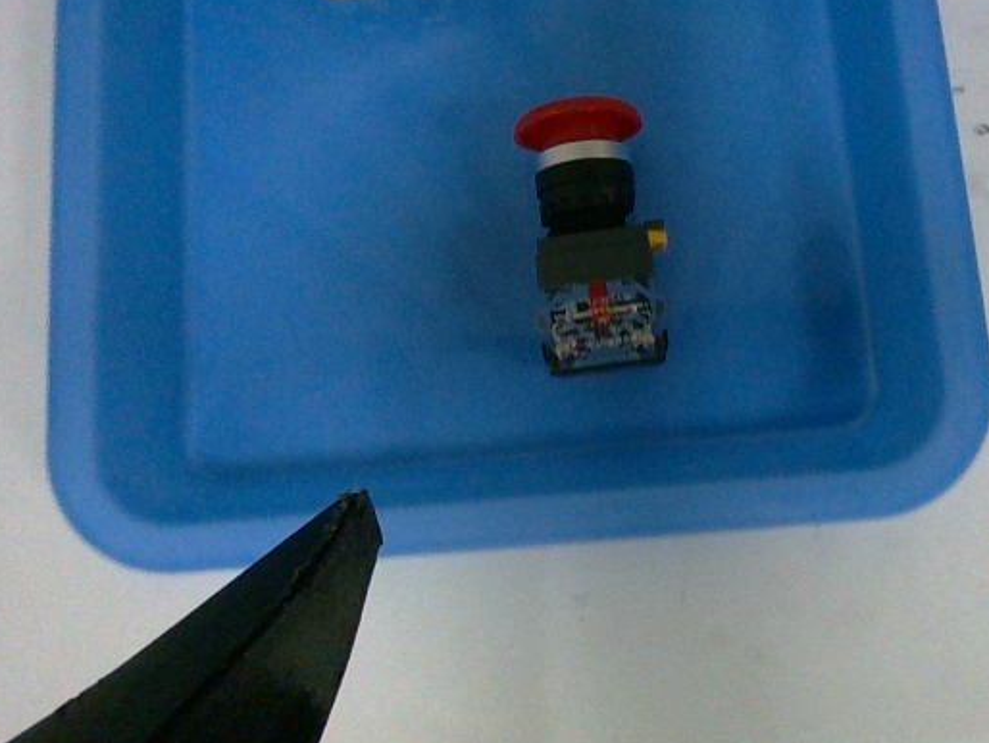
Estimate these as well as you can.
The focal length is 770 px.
What distance along the pointing axis separates the jaws from the tray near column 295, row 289?
A. 0.15 m
B. 0.09 m
A.
For alignment with the tray, what lateral step should the arm take?
A. right by 0.11 m
B. left by 0.11 m
B.
